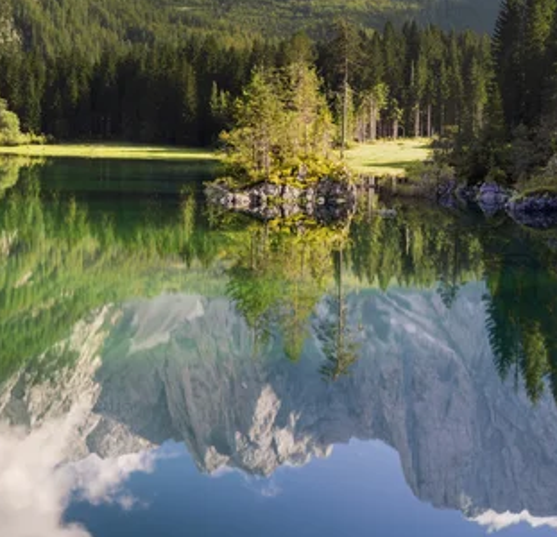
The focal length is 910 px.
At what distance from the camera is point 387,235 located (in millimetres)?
54613

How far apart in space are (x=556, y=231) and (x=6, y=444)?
45041 mm

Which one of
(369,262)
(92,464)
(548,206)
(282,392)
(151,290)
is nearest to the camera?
(92,464)

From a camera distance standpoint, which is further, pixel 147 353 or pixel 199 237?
pixel 199 237

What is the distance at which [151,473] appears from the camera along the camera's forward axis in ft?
61.6

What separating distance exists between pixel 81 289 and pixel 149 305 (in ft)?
16.2

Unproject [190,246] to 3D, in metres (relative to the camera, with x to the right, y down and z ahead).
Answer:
(-4.79, -1.23, 49.75)

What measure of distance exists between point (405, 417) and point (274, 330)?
30.3ft

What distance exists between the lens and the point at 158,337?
98.5ft

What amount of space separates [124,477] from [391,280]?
941 inches

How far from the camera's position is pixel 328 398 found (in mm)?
24094

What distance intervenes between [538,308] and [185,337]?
44.8 feet

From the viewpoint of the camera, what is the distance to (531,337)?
99.8 ft

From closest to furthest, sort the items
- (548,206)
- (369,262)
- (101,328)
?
1. (101,328)
2. (369,262)
3. (548,206)

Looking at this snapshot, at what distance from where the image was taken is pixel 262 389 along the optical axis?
24.7m

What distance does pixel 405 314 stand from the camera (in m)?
34.5

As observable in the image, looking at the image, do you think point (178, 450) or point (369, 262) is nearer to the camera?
point (178, 450)

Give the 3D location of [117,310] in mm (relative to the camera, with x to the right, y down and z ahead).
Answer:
(-6041, 1561, 34345)

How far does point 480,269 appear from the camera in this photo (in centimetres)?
4336

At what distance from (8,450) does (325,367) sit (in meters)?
10.2

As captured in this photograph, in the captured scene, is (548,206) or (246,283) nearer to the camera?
(246,283)

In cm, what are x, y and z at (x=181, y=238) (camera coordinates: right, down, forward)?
(-556, -171, 5243)

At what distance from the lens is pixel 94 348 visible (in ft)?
93.3
